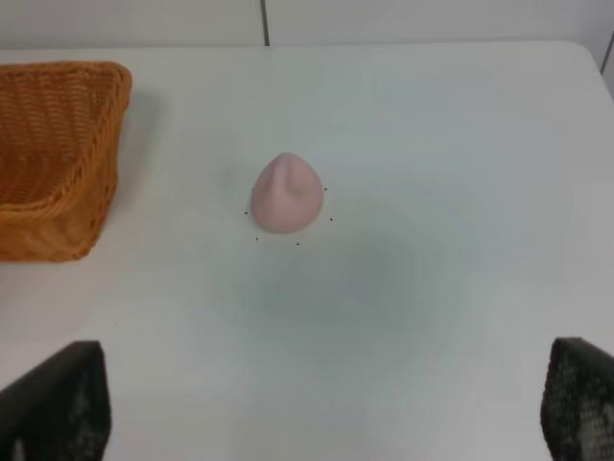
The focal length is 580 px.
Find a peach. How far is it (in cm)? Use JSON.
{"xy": [286, 192], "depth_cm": 47.6}
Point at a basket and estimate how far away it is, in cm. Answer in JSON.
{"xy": [53, 158], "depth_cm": 56.4}
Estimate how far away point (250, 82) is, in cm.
65.2
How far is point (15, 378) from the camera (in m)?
0.412
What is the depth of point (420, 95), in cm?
62.6
